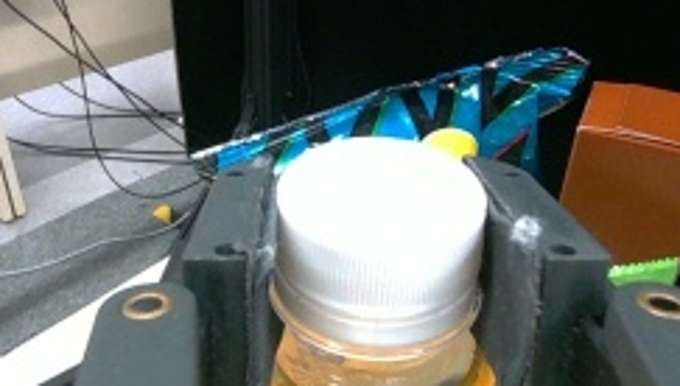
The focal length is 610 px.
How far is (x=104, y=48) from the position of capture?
1540 mm

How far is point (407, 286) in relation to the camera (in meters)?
0.073

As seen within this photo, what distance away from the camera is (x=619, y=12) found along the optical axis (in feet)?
3.057

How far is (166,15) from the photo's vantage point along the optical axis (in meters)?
1.646

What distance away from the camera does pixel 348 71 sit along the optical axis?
130.6cm

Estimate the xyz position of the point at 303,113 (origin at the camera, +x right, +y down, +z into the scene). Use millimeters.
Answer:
(-88, -190, 1437)

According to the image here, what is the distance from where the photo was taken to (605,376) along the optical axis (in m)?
0.069

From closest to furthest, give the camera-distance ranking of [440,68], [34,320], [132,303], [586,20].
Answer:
1. [132,303]
2. [586,20]
3. [440,68]
4. [34,320]

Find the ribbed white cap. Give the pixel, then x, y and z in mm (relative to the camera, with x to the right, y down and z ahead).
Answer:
(379, 233), at (5, 5, 73)

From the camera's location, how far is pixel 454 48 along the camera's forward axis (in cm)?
112.9

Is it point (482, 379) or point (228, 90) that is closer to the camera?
point (482, 379)

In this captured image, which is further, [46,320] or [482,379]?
[46,320]

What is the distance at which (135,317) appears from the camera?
2.59 inches

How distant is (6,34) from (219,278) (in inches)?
59.73

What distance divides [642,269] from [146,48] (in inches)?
63.95

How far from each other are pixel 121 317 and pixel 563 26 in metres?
1.043

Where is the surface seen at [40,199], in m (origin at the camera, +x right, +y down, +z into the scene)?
(-0.829, 0.019, 1.649)

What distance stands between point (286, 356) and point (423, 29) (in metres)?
1.131
